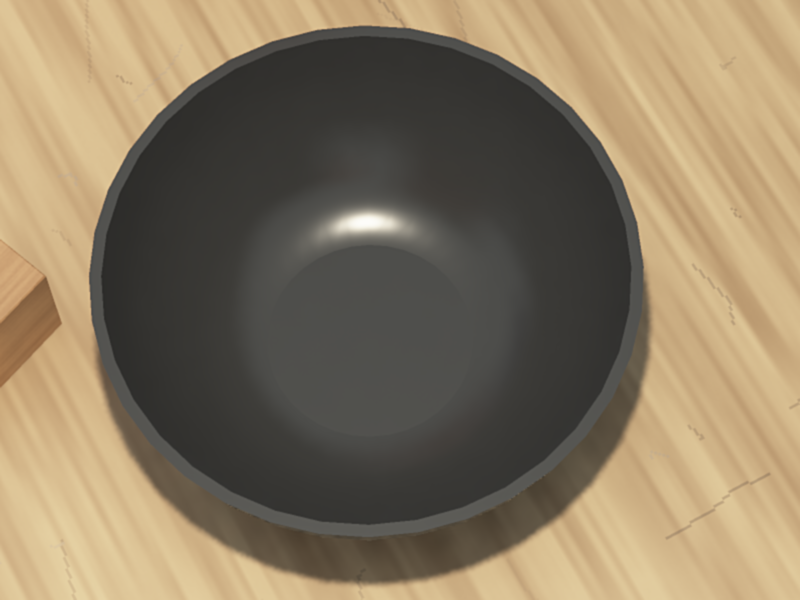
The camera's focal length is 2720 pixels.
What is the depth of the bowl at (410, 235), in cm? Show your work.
Real size: about 13.4 cm
Edge pixels: (177, 469), (553, 93)
Size in pixels = sqrt((553 - 177)^2 + (469 - 93)^2) = 532 px
Distance from the camera = focal length * real size / size in pixels = 2720 * 13.4 / 532 = 68.5 cm
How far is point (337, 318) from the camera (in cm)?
70.2
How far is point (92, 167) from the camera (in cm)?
72.4
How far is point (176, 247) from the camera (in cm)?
69.2
